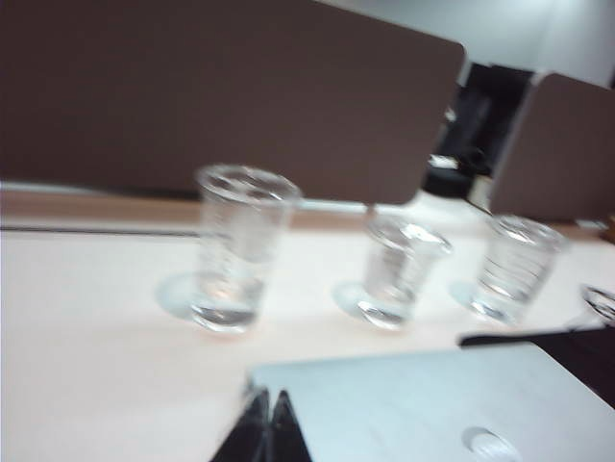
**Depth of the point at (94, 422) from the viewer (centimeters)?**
Depth: 30.9 centimeters.

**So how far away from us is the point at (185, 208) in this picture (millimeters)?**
717 millimeters, roughly.

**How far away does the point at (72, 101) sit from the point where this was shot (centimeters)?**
Close to 60.0 centimeters.

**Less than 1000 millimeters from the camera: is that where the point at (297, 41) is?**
yes

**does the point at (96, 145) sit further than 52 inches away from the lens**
no

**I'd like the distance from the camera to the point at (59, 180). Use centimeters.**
About 64.6 centimeters.

